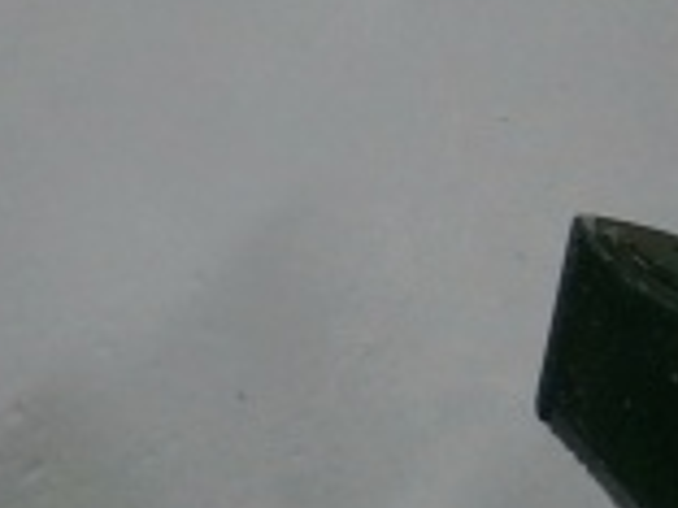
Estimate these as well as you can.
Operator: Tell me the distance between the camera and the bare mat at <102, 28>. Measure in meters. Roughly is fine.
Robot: 0.17 m
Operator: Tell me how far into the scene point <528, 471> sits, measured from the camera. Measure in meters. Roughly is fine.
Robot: 0.16 m
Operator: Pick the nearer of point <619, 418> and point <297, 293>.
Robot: point <619, 418>
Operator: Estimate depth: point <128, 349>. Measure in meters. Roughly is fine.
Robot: 0.15 m
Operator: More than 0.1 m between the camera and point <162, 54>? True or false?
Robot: true
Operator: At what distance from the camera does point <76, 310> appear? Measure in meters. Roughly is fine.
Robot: 0.15 m
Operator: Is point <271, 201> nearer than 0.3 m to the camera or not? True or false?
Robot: true
